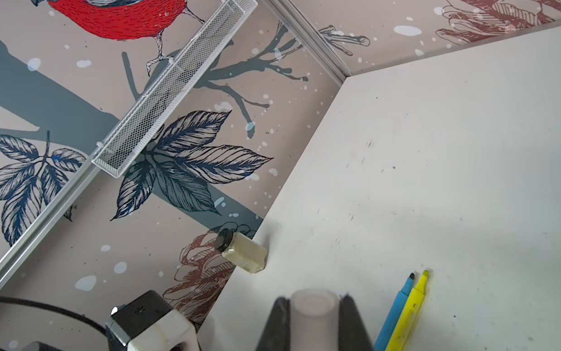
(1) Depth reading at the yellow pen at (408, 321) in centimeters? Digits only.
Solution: 36.3
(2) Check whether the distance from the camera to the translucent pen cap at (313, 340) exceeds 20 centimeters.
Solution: no
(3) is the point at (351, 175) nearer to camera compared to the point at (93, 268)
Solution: yes
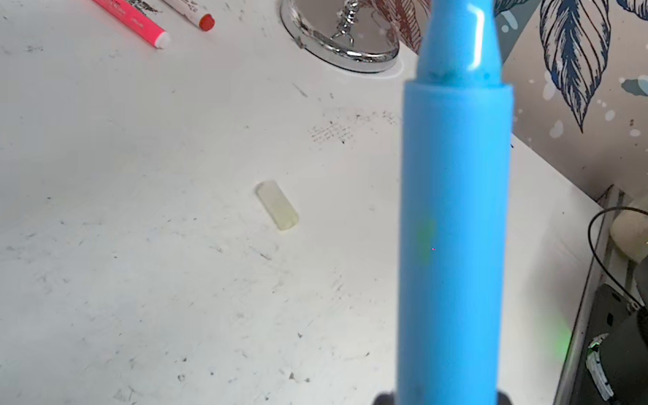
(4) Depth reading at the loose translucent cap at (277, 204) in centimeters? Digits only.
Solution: 39.8
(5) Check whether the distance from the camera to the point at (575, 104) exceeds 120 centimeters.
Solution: no
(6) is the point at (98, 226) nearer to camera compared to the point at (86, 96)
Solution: yes
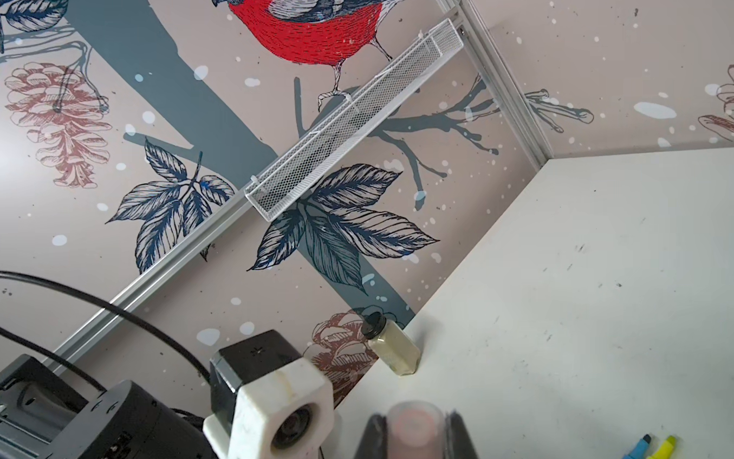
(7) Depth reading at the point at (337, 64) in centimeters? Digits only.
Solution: 68.7
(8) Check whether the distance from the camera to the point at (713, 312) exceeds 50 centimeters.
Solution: no
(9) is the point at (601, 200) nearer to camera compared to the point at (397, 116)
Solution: yes
